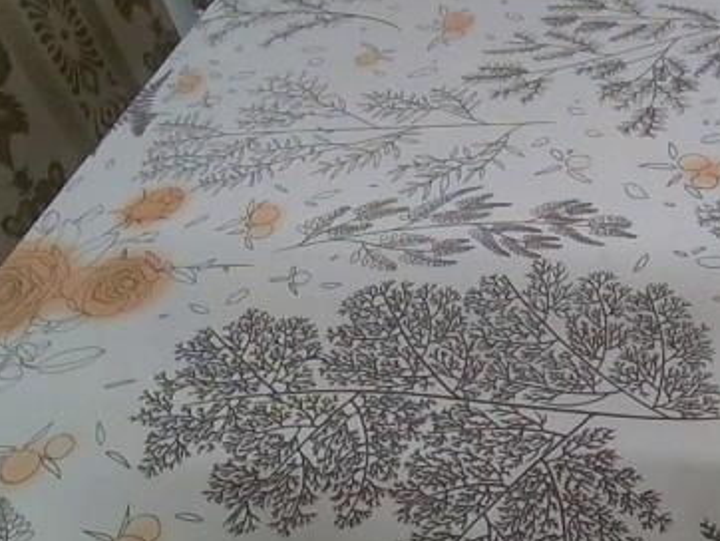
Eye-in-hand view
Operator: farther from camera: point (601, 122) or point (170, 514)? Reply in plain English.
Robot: I'd go with point (601, 122).
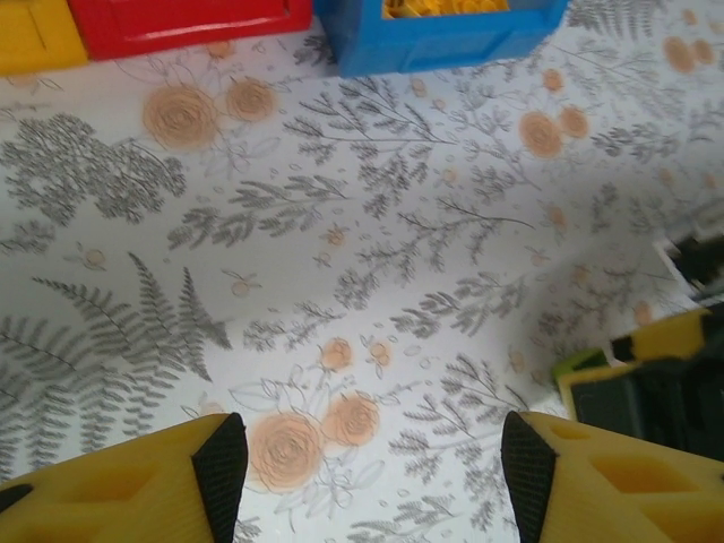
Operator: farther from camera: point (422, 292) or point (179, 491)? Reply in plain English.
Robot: I'd go with point (422, 292).
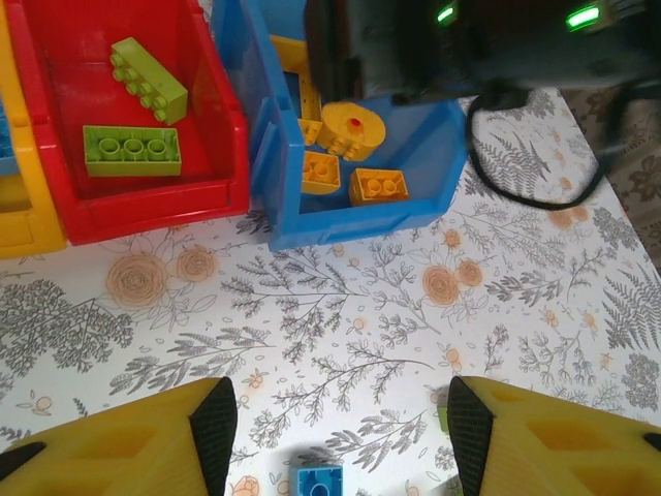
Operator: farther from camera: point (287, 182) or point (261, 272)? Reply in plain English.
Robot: I'd go with point (261, 272).
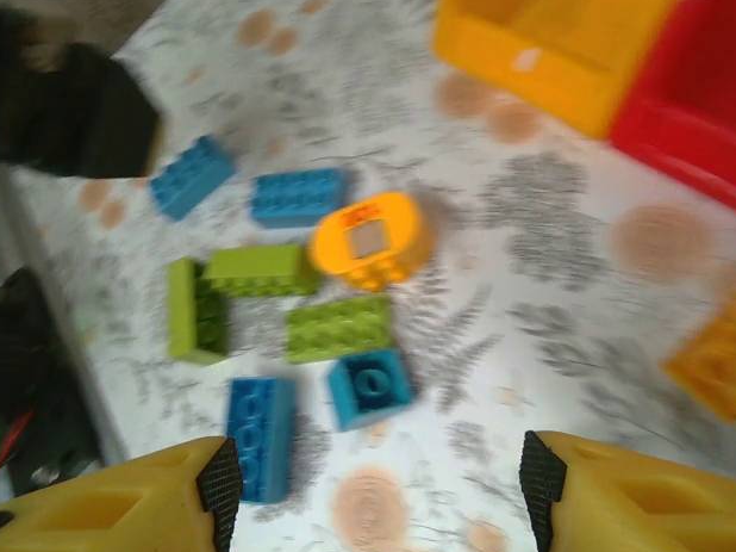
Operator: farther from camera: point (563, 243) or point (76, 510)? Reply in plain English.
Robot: I'd go with point (563, 243).
